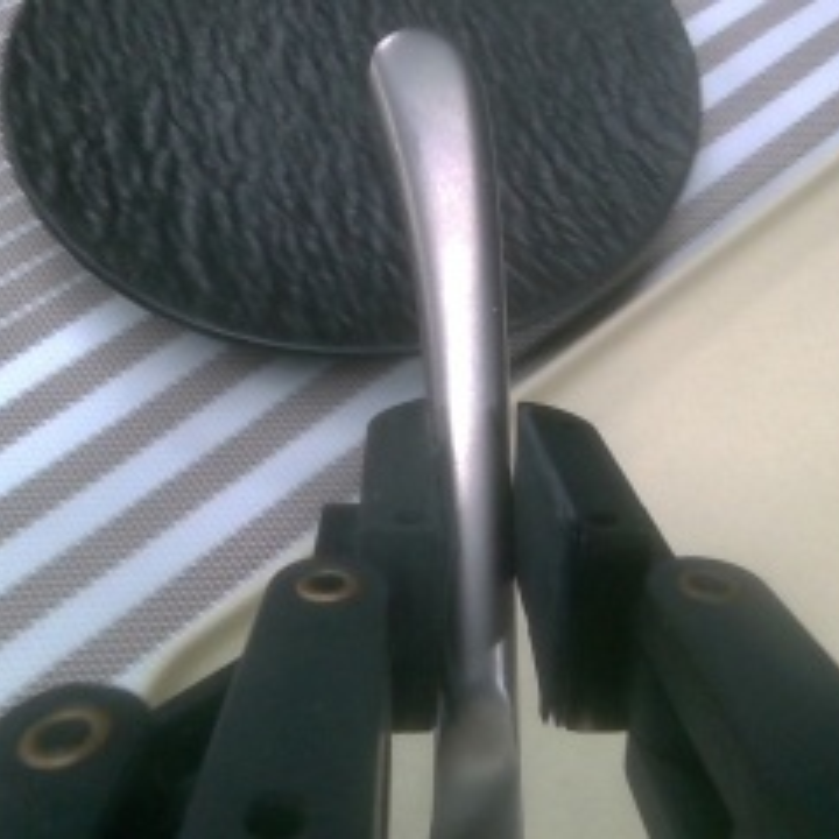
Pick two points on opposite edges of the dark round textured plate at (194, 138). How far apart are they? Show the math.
True span ≈ 18.3 cm
Edge pixels: (19, 176), (683, 176)
Apparent span = 683 − 19 = 664 px
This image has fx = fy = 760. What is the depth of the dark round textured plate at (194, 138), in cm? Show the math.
Distance = focal length × true span / apparent span = 760 × 18.3 / 664 = 20.9 cm
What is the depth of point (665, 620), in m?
0.067
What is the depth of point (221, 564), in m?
0.185
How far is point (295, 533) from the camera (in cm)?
18.9
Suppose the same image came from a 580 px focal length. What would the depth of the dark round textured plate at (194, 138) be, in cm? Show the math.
Distance = focal length × true span / apparent span = 580 × 18.3 / 664 = 16.0 cm
